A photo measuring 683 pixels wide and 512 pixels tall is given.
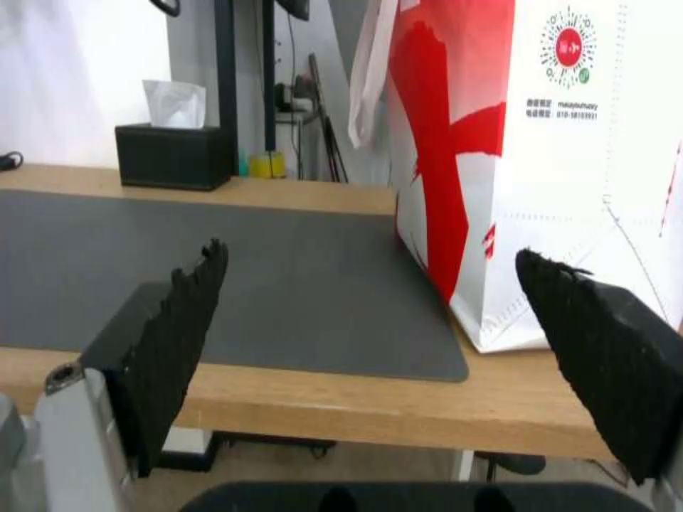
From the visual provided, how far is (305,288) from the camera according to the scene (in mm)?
391

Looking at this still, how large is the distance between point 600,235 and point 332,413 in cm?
23.2

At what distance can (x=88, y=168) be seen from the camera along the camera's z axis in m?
0.86

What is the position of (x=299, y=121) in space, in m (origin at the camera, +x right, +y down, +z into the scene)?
(-0.274, -0.635, 2.163)

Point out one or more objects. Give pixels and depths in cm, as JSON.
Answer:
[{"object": "bag", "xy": [569, 157], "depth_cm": 25.8}, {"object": "mat", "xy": [284, 284], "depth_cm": 39.6}]

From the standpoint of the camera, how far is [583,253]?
0.27m

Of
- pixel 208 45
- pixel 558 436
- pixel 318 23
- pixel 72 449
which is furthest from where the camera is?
pixel 318 23

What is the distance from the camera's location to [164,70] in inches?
33.06

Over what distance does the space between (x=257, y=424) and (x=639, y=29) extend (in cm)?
34.5

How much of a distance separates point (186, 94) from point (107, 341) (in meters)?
0.78

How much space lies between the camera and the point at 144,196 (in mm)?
676

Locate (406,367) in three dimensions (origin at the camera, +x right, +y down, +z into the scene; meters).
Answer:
(0.051, 0.067, 0.280)

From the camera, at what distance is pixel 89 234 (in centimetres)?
50.6

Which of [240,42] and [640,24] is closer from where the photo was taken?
[640,24]

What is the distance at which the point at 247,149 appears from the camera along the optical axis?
122.0 cm

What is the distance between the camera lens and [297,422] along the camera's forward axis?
0.806ft

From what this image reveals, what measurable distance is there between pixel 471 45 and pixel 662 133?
150mm

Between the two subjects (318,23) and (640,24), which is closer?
(640,24)
